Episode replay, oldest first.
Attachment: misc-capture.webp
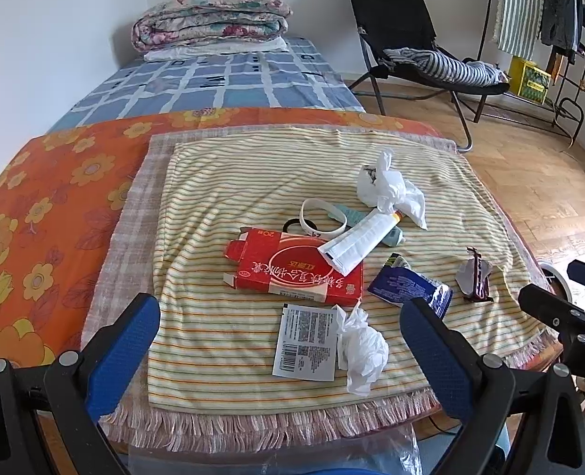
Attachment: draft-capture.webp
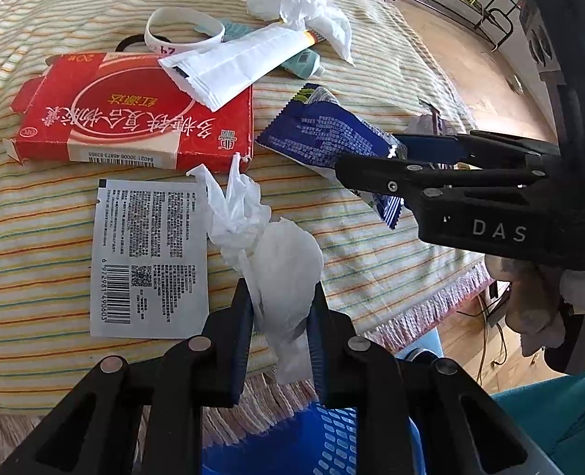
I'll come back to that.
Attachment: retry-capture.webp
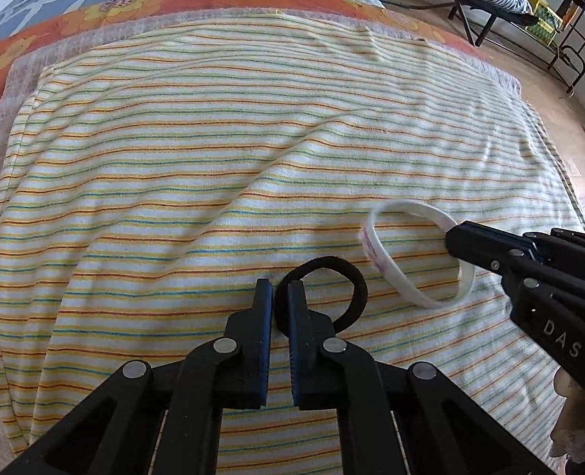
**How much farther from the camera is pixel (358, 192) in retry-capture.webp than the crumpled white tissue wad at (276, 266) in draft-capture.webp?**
5.1 centimetres

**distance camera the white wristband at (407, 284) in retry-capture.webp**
13.7 centimetres

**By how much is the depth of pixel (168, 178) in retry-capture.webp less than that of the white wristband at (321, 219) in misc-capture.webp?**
25.5 centimetres

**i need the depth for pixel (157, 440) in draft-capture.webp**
4.4 centimetres

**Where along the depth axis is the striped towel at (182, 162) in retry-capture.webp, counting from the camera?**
14.3 centimetres

